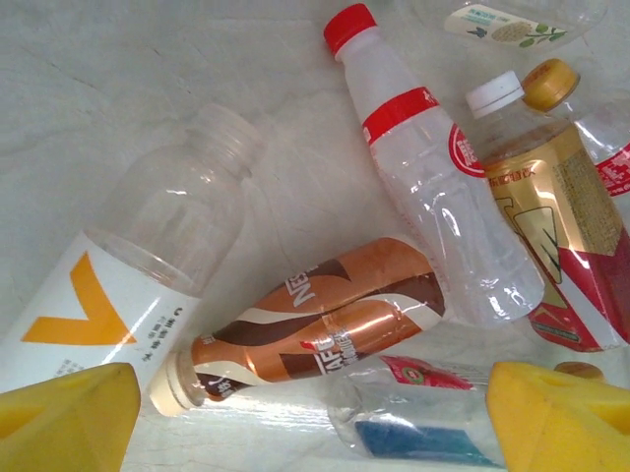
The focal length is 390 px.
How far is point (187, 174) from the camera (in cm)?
22.8
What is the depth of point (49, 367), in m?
0.156
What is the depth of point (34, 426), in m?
0.062
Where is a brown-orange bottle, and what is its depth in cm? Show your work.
Location: (370, 297)
Edge pixels: (151, 395), (432, 271)
Span in the image = sqrt((432 - 151)^2 + (395 - 271)^2) = 307 px
Real span: about 16.0 cm
Depth = focal length * real span / span in the image = 390 * 16.0 / 307 = 20.3 cm
